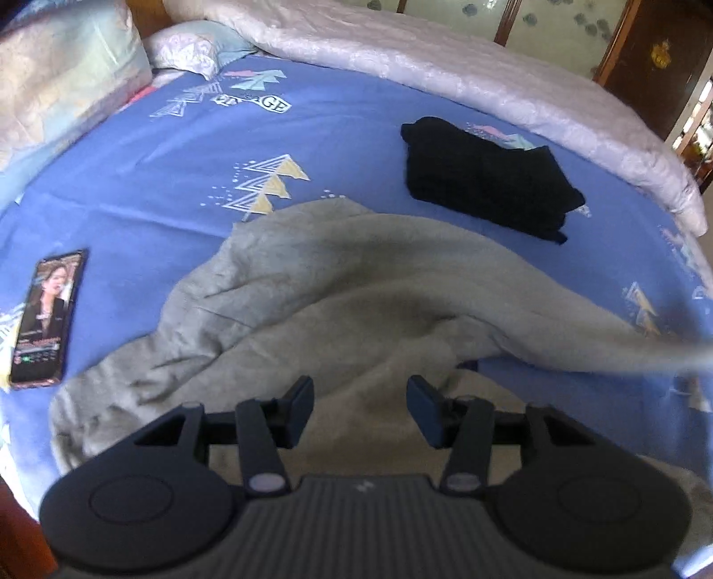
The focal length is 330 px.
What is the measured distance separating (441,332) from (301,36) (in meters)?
0.838

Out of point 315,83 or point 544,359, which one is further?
point 315,83

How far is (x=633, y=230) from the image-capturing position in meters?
0.509

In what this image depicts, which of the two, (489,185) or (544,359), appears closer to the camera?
(544,359)

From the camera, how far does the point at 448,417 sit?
100mm

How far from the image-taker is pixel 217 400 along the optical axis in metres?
0.191

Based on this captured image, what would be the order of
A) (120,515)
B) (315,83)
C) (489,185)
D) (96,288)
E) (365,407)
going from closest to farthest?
1. (120,515)
2. (365,407)
3. (96,288)
4. (489,185)
5. (315,83)

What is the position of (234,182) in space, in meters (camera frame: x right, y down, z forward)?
(-0.154, -0.147, 0.353)

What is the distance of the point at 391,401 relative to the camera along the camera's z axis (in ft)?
0.679

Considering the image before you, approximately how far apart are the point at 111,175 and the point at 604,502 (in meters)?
0.533

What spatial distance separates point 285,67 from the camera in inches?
24.15

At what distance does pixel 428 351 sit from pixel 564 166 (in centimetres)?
61.9

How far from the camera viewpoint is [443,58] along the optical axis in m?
0.679

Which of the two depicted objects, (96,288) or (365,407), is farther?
(96,288)

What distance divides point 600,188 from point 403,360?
679 millimetres

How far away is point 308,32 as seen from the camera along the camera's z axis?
0.653 metres

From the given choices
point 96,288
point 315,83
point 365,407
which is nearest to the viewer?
point 365,407

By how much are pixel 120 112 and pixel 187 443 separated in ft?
2.285

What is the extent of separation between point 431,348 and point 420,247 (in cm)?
8.3

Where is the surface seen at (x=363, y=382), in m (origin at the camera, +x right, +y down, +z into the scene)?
(0.000, 0.048, 0.212)

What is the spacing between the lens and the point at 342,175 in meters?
0.392

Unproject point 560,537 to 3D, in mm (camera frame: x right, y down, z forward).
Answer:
(34, 39, 39)

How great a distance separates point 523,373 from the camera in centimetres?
27.5
